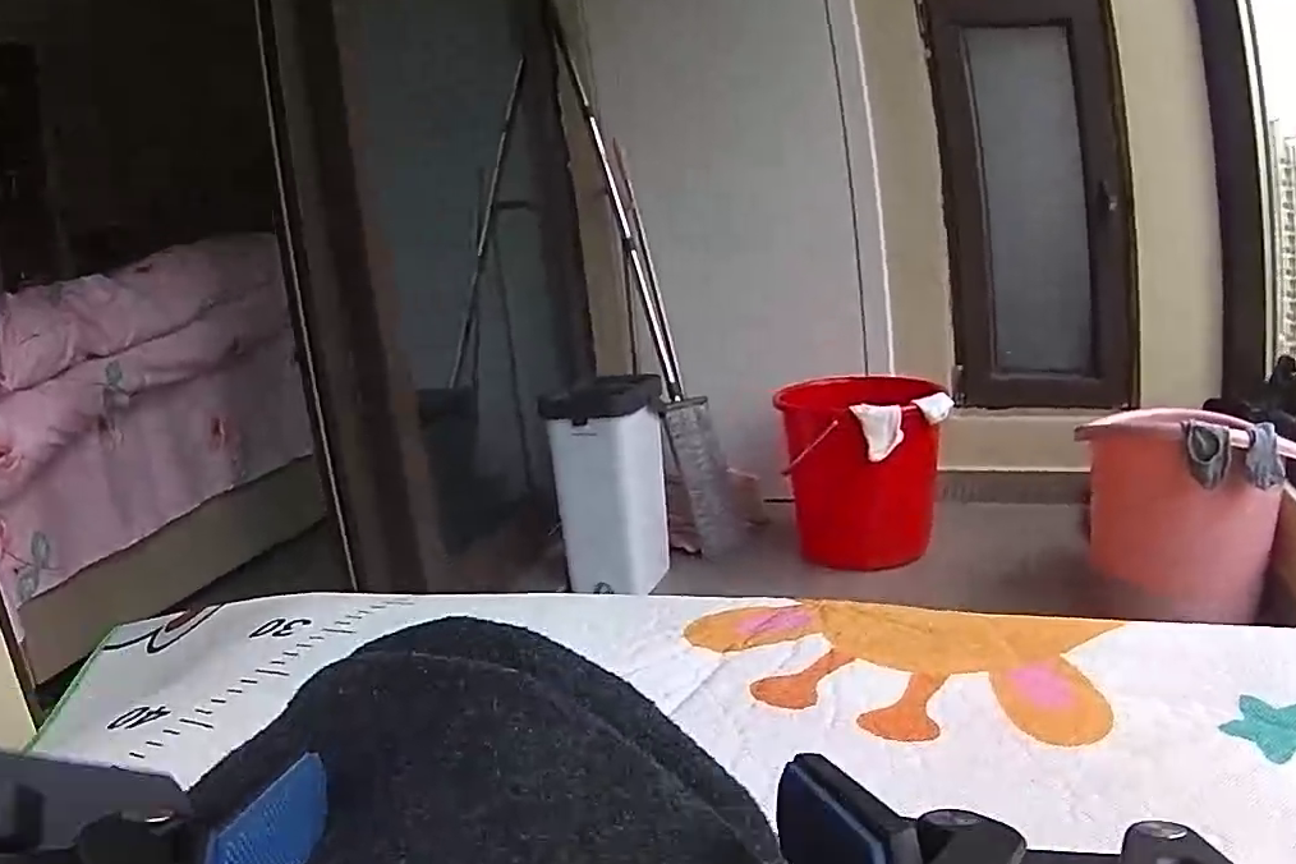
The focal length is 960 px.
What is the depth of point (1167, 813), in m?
0.25
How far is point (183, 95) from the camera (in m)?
2.16
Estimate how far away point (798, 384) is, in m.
2.08
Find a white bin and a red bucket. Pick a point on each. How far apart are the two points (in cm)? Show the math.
White bin: pixel (605, 435), depth ≈ 169.2 cm
Red bucket: pixel (860, 515), depth ≈ 172.7 cm
Offset in the image plane ≈ 50.5 cm
Depth offset = 172.7 - 169.2 = 3.5 cm
Distance = sqrt(offset in the image plane^2 + depth offset^2) = sqrt(50.5^2 + 3.5^2) = 50.6 cm
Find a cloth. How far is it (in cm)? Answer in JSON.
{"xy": [882, 423], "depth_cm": 163.2}
